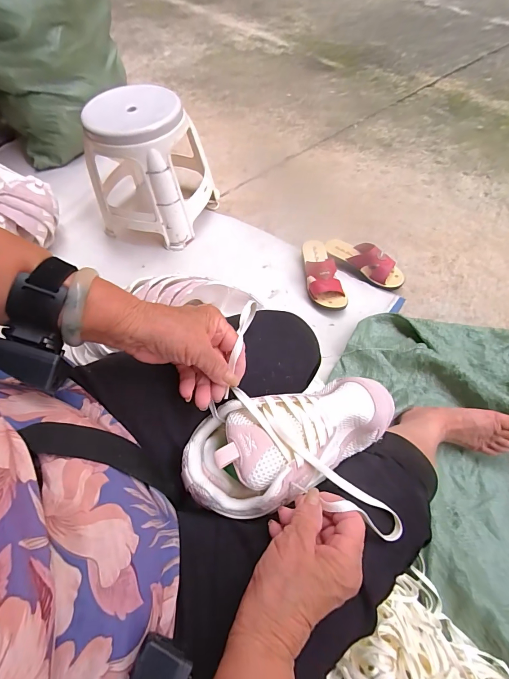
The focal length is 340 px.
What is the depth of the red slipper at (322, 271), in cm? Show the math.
Edge pixels: (308, 241), (332, 310)
Physical size parallel to the image plane ≈ 19.1 cm
Size in the image = √((332 - 308)² + (310 - 241)²) = 73 px
Depth = focal length · physical size / size in the image = 340 · 19.1 / 73 = 89.0 cm
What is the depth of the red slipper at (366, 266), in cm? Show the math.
Edge pixels: (332, 239), (402, 285)
Physical size parallel to the image plane ≈ 22.3 cm
Size in the image = √((402 - 332)² + (285 - 239)²) = 84 px
Depth = focal length · physical size / size in the image = 340 · 22.3 / 84 = 90.3 cm
